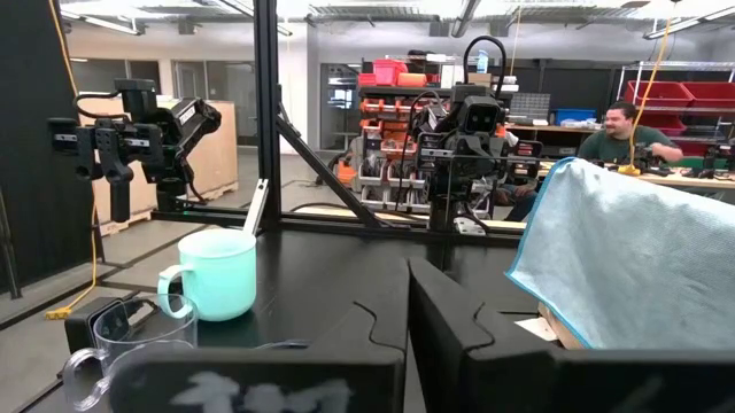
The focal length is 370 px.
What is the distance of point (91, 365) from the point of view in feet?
0.881

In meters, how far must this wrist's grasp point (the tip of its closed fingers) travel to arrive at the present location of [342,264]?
0.515

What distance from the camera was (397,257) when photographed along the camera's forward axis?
0.655 meters

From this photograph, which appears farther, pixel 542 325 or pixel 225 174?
pixel 225 174

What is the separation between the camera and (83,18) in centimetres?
429.5

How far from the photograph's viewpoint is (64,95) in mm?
2236

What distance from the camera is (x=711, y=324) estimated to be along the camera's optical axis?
0.715ft

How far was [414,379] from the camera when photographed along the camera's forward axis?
1.198ft

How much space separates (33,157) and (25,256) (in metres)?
0.559

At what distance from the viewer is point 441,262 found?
63.8cm

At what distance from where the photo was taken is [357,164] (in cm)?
250.9

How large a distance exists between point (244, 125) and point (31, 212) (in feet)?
9.102

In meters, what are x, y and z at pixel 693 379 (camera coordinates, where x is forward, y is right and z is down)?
(0.035, 0.030, 0.016)

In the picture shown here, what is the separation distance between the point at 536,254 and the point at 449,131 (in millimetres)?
277

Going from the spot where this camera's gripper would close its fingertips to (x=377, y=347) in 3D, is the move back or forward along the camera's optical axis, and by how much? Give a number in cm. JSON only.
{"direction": "back", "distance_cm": 5.2}

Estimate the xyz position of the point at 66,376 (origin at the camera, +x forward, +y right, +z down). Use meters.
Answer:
(0.254, -0.210, 0.117)

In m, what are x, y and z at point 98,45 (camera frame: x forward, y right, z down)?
(4.472, -3.307, -1.976)

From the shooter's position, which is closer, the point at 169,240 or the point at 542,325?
the point at 542,325

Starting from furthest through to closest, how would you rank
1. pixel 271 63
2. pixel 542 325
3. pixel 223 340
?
pixel 271 63 → pixel 542 325 → pixel 223 340

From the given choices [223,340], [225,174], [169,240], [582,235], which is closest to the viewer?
[582,235]

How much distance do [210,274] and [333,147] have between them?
4.325m

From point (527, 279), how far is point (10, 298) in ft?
8.715

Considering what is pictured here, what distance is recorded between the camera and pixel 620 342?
29.9cm

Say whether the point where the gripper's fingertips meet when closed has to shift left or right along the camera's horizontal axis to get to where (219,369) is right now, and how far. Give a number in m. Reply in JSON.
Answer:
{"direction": "left", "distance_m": 0.025}

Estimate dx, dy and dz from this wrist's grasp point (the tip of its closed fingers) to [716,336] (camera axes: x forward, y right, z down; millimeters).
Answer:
(106, 192, 57)

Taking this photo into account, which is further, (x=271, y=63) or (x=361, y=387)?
(x=271, y=63)

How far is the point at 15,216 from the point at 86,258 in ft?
1.718
